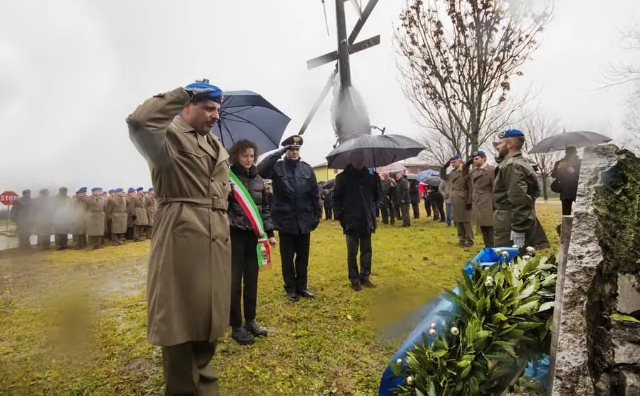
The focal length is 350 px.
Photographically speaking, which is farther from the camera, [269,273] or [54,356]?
[269,273]

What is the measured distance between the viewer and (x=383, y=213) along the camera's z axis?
14.3 m

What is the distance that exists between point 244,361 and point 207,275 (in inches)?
58.7

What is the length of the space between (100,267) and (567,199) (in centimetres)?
1011

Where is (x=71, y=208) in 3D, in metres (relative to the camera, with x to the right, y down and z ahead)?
(-8.72, 0.38, 12.12)

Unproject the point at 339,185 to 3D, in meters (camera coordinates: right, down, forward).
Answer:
(0.30, -0.19, 5.35)

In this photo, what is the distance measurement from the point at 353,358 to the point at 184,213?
210 centimetres

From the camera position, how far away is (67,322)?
4.43 m

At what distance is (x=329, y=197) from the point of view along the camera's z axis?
1670 cm

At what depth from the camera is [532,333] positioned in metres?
2.24

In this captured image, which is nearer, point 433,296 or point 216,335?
point 216,335

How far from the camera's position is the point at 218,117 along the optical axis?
89.4 inches

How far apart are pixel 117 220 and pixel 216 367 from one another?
37.1ft

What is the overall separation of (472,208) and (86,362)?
680cm

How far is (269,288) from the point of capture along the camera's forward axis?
17.8 ft

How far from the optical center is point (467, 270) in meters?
2.90

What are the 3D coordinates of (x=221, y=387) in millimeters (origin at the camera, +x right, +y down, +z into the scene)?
(-784, 1516, 2764)

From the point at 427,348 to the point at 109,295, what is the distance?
532 centimetres

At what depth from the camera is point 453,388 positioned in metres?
2.05

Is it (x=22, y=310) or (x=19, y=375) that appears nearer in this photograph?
(x=19, y=375)

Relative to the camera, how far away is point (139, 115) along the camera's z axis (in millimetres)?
1700

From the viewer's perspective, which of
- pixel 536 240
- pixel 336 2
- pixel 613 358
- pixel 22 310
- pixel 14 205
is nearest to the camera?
pixel 613 358

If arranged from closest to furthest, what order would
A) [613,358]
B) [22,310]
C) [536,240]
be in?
[613,358] → [536,240] → [22,310]
